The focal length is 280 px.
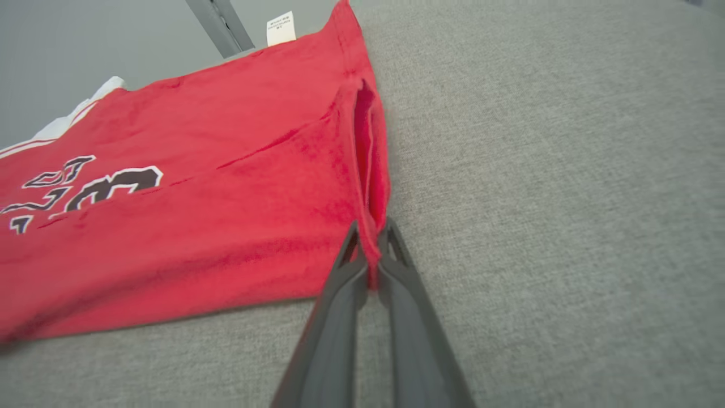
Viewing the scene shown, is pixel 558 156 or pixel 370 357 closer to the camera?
pixel 370 357

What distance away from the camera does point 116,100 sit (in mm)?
254

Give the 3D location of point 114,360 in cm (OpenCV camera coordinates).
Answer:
(-10.7, 6.7, 11.5)

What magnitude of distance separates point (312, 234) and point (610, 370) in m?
0.106

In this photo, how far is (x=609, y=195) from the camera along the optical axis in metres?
0.106

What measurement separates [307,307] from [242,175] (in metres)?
0.079

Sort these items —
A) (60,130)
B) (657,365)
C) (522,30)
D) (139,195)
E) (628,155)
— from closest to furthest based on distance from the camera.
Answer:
(657,365), (628,155), (139,195), (522,30), (60,130)

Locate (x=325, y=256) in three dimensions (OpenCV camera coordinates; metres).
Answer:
(-0.014, 0.021, 0.109)

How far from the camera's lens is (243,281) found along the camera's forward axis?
11.2 centimetres

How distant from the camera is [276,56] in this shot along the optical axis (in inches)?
9.18

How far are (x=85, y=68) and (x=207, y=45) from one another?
0.895 ft

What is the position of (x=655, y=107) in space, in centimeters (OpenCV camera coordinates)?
(13.7, -4.5, 12.5)

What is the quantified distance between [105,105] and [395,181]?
0.982 ft

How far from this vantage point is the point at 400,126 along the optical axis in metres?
0.152

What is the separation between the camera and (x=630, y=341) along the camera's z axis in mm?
80

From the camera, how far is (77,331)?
123mm

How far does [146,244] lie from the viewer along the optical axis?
133mm

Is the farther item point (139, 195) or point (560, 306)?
point (139, 195)

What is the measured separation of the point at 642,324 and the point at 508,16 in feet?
0.701

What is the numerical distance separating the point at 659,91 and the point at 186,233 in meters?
0.240

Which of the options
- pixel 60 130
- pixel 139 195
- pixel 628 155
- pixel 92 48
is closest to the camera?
pixel 628 155

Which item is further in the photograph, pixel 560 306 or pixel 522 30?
pixel 522 30

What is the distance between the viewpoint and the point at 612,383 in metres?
0.076
